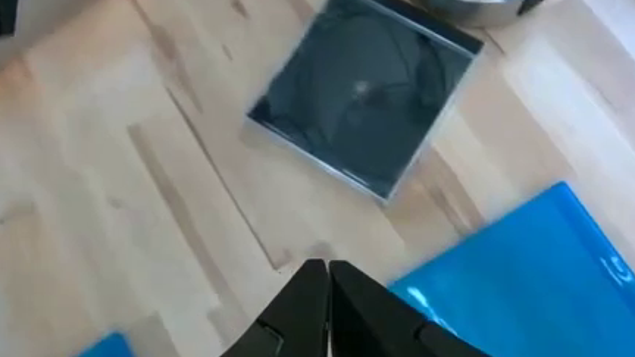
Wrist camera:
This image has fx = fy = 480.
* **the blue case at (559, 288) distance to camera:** 320mm
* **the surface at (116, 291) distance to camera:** 336mm
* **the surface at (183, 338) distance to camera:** 327mm
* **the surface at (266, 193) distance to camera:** 351mm
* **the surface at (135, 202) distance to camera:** 352mm
